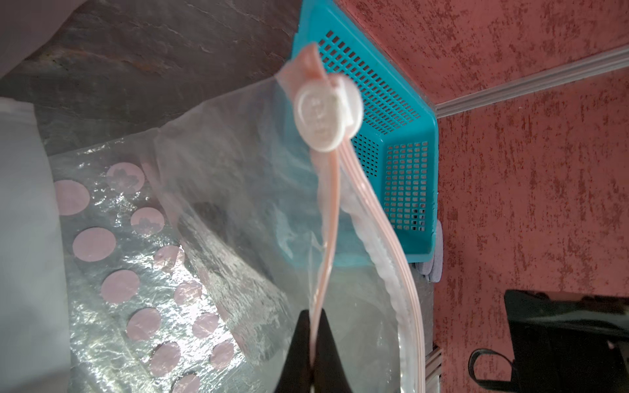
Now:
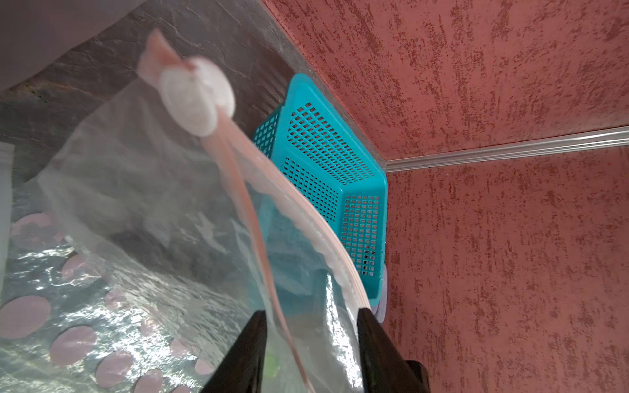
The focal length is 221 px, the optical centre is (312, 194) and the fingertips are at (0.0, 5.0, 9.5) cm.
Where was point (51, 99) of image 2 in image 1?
[71, 66]
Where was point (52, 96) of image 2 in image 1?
[71, 63]
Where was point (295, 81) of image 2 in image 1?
[309, 1]
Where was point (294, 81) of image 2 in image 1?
[307, 2]
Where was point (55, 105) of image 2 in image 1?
[75, 72]
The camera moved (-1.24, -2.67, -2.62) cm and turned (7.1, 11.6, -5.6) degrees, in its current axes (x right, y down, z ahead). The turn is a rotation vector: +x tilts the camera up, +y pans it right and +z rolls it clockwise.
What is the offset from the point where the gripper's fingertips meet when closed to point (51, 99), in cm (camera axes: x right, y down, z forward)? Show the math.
Match in image 1: (71, 66)
Lens distortion: small
Corrected for the turn = (71, 66) rotated by (-7.1, -11.6, 5.6) degrees = (-10, 41)
Shift in x = -10 − 51 = -61 px
Pixels from centre = -10 − 312 = -322 px
Depth = (focal length × move right − pixels from centre × move ahead) / shift = (221 × (-1.24) − (-322) × (-2.62)) / (-61) = (-274.04 − 843.64) / (-61) = -1117.68 / (-61) = 18.3 cm
Right of the camera ≈ -21.7 cm
Down from the camera ≈ -7.5 cm
Offset = (right, down, depth) − fingertips = (-21.7, -7.5, 18.3) − (0.0, 5.0, 9.5) = (-21.7, -12.5, 8.8) cm
Between the fingers? no
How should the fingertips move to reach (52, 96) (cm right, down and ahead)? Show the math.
Match in image 1: (71, 63)
Lens distortion: small
Corrected for the turn = (71, 63) rotated by (-7.1, -11.6, 5.6) degrees = (-9, 38)
Shift in x = -9 − 52 = -61 px
Pixels from centre = -9 − 312 = -321 px
Depth = (focal length × move right − pixels from centre × move ahead) / shift = (221 × (-1.24) − (-321) × (-2.62)) / (-61) = (-274.04 − 841.02) / (-61) = -1115.06 / (-61) = 18.3 cm
Right of the camera ≈ -21.6 cm
Down from the camera ≈ -7.7 cm
Offset = (right, down, depth) − fingertips = (-21.6, -7.7, 18.3) − (0.0, 5.0, 9.5) = (-21.6, -12.7, 8.8) cm
Between the fingers? no
